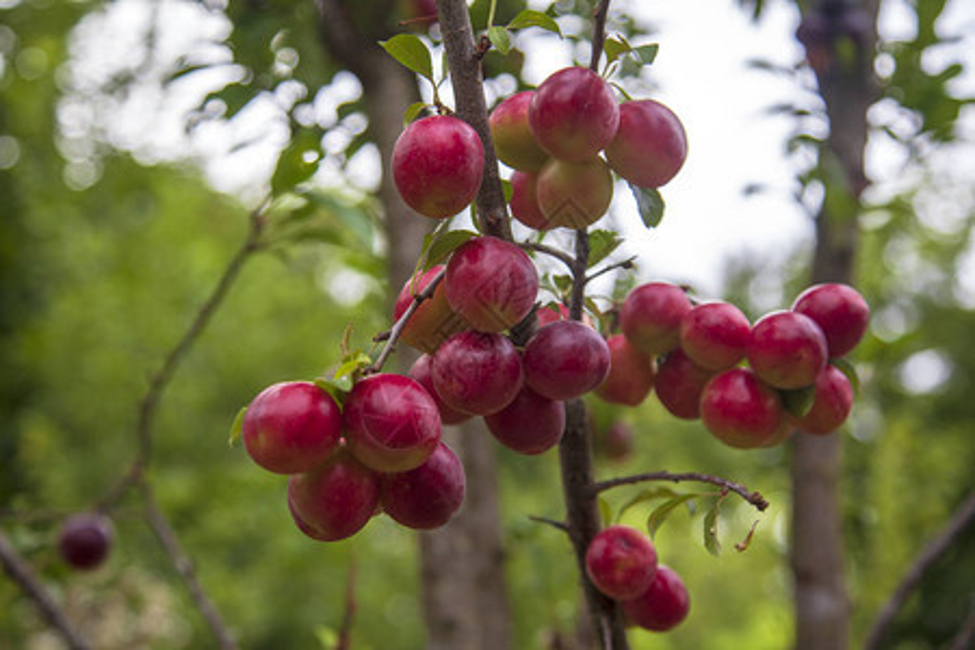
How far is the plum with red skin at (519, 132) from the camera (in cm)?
36.6
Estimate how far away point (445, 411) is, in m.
0.359
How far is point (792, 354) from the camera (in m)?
0.385
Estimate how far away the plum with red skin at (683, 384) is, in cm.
43.6
